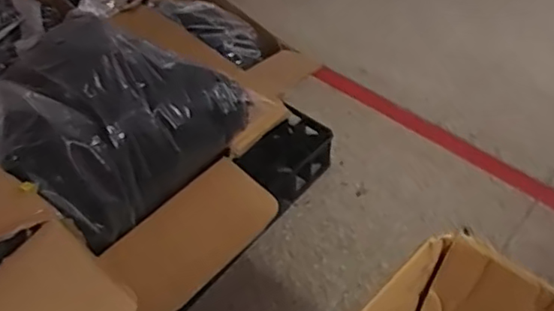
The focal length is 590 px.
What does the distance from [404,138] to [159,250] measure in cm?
85.8

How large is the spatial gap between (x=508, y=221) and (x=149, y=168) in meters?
0.917

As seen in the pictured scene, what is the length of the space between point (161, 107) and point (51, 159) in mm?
198

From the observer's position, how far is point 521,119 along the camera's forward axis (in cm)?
164.3

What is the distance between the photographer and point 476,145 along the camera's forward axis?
1601 mm

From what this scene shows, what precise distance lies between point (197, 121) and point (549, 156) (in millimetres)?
1026

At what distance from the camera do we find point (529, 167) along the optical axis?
5.122 feet

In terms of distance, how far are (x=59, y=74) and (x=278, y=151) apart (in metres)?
0.576

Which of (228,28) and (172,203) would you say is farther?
(228,28)

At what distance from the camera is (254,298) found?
135.9 cm

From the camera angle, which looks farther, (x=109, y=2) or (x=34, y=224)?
(x=109, y=2)

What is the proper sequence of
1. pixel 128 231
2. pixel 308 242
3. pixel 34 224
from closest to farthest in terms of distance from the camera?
pixel 34 224, pixel 128 231, pixel 308 242

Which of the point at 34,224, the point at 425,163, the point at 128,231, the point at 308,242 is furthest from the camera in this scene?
the point at 425,163

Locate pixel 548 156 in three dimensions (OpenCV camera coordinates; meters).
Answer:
(0.737, 0.004, 1.574)

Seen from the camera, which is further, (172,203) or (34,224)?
(172,203)

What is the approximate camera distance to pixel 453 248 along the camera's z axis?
0.630 m

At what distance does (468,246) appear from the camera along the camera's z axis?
0.619m

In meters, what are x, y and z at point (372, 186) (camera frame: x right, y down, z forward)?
(0.255, 0.082, 1.561)

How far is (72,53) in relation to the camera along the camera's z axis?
105.0 cm

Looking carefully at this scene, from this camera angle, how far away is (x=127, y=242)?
1017 mm

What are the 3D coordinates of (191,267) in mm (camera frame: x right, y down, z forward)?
(-143, 189, 1007)

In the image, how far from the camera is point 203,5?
59.20 inches

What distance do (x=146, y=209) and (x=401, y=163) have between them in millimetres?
791
